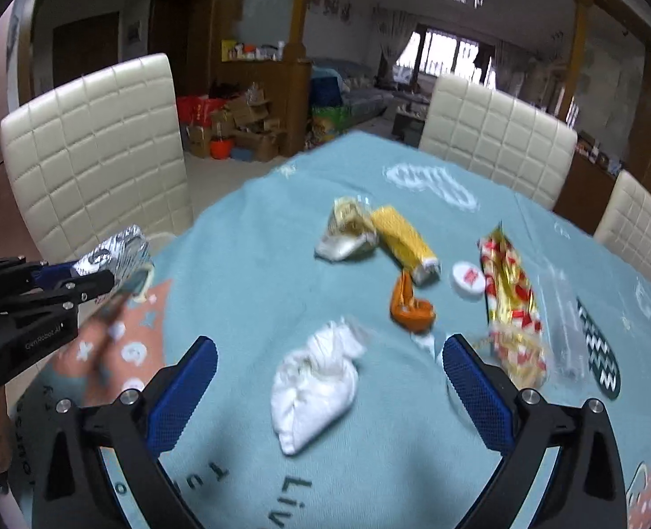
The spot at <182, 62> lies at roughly 1967 mm from the camera.
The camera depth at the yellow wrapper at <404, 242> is 240 mm.
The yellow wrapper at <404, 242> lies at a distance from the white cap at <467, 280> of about 72 mm.
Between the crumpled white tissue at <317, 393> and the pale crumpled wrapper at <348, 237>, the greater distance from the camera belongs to the pale crumpled wrapper.
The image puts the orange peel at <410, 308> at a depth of 200 mm.
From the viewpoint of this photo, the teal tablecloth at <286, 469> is 122 mm away.
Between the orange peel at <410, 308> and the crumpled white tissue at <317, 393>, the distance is 99 mm.
